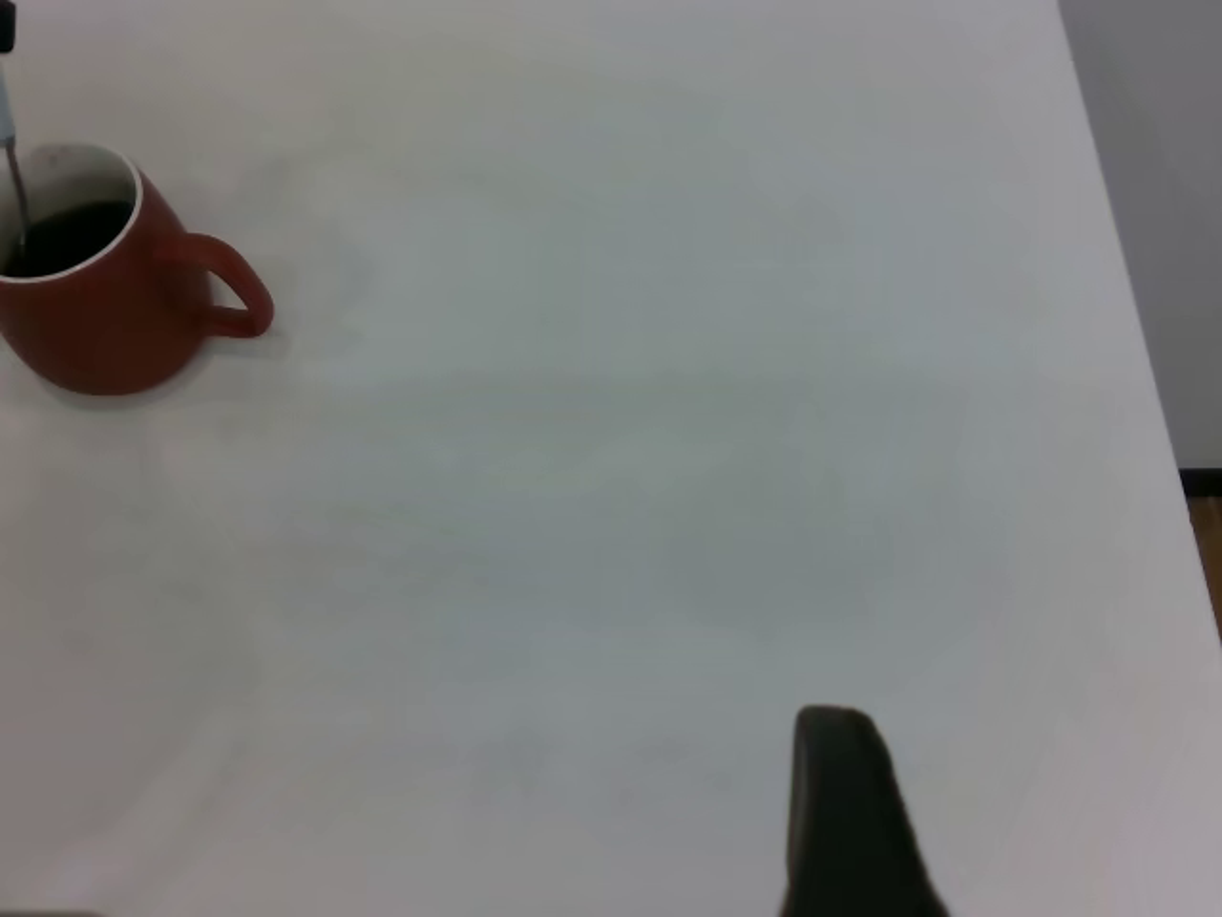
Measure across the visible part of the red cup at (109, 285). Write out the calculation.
Physical size ≈ 9.9 cm
Opposite edges: (38, 371), (171, 213)
Apparent size = √((171 - 38)² + (371 - 213)²) = 207 px
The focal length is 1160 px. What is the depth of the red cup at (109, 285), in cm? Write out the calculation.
Depth = focal length × physical size / apparent size = 1160 × 9.9 / 207 = 55.5 cm
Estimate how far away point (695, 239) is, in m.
0.618
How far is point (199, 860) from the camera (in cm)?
46.2
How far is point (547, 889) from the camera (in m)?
0.458
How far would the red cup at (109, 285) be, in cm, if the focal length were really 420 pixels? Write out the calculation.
Depth = focal length × physical size / apparent size = 420 × 9.9 / 207 = 20.1 cm
